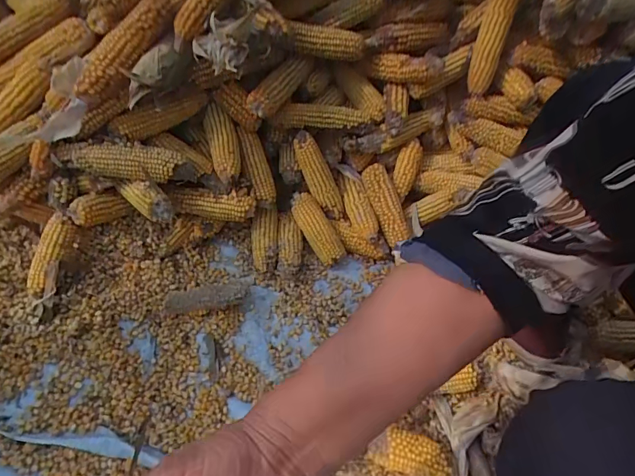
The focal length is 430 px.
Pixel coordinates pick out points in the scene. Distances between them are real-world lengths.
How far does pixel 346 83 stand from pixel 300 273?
0.37 meters

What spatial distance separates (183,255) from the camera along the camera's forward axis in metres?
0.77

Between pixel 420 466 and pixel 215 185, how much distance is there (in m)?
0.51

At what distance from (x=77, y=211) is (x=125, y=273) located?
0.13 m

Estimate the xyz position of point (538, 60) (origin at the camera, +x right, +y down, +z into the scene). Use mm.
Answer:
(400, -321, 779)

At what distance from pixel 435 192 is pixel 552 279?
1.849ft

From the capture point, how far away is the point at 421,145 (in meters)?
0.85

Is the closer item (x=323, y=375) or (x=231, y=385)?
(x=323, y=375)

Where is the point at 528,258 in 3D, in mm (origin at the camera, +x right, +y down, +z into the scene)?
(131, 13, 267)

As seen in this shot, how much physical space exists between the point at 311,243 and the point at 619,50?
64.0 centimetres

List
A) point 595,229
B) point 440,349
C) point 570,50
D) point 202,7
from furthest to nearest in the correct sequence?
point 570,50 > point 202,7 > point 440,349 > point 595,229

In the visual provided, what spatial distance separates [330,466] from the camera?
0.26m

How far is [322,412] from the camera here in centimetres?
25.6

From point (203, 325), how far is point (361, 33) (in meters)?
0.54

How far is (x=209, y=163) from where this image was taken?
699 millimetres

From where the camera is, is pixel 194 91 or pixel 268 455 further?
pixel 194 91

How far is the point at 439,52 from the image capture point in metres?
0.80

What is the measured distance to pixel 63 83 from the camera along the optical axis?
59.8 cm

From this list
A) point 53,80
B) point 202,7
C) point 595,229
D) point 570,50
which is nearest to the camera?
point 595,229

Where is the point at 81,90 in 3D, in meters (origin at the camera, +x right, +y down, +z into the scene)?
(-0.306, -0.192, 0.558)

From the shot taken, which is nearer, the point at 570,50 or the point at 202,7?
the point at 202,7

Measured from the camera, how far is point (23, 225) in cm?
73.0

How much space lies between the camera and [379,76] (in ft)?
2.59
